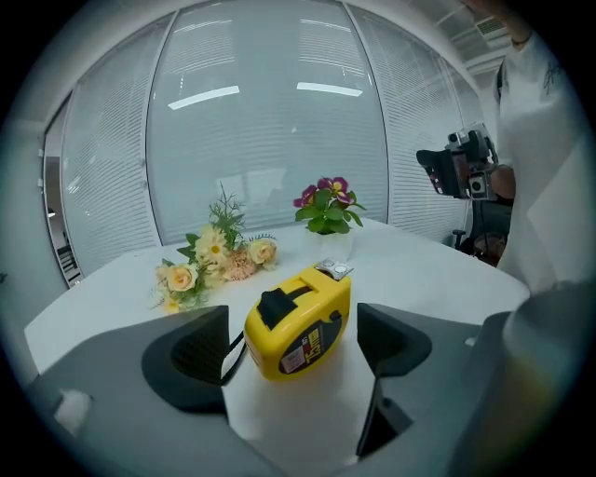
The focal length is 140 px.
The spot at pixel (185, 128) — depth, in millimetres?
380 mm
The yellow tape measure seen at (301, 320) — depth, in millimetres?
67 mm
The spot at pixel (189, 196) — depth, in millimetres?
466 mm
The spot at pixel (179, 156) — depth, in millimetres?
411 mm
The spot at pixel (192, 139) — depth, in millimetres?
402 mm
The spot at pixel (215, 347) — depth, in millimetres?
71 mm
